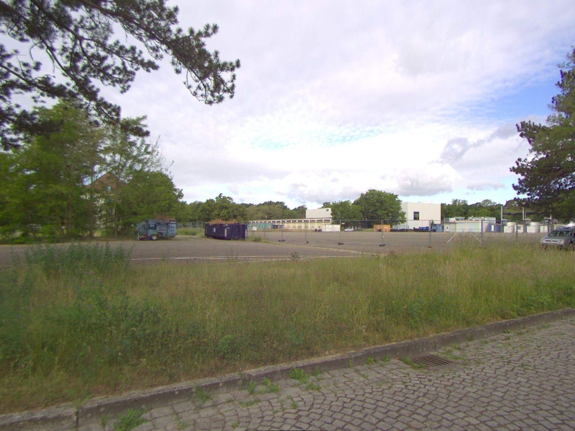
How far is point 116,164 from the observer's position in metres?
28.8

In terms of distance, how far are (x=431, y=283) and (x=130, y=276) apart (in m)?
6.16

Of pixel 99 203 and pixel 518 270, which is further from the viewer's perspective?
pixel 99 203

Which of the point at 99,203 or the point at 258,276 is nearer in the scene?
the point at 258,276

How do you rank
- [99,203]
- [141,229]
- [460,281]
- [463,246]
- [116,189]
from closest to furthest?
[460,281] < [463,246] < [116,189] < [99,203] < [141,229]

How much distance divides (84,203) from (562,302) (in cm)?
3248

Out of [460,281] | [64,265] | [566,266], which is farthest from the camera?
[566,266]

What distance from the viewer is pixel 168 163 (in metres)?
30.2

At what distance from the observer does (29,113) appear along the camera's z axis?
11784mm

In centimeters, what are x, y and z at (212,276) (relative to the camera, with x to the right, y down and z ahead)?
(-168, 131, 795)

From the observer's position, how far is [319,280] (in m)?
7.28

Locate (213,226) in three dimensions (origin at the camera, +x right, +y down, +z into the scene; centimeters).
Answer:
(-775, 108, 3720)

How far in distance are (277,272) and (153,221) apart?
25.9m

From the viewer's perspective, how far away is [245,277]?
7.60 metres

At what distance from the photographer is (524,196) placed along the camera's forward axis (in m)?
28.7

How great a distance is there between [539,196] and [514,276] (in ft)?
88.2

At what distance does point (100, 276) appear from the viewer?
7.22 m

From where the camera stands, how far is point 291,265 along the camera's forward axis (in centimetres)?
918

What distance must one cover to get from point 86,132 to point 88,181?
4.05 m

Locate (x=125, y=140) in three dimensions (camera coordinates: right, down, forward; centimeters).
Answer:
(-1298, -580, 2855)

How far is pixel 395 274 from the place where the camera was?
28.0 ft

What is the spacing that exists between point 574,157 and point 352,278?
22142mm

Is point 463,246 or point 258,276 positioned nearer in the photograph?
point 258,276
